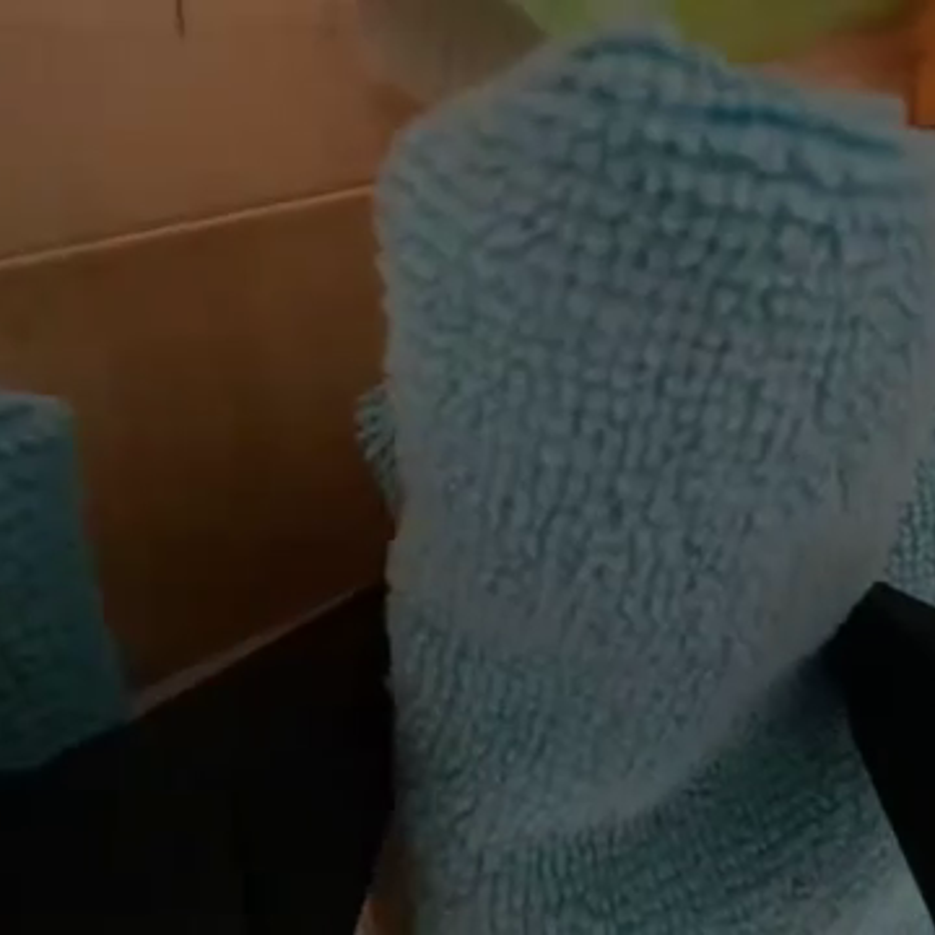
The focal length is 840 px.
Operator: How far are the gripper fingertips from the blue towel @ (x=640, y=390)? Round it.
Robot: The blue towel @ (x=640, y=390) lies roughly 5 centimetres from the fingertips.
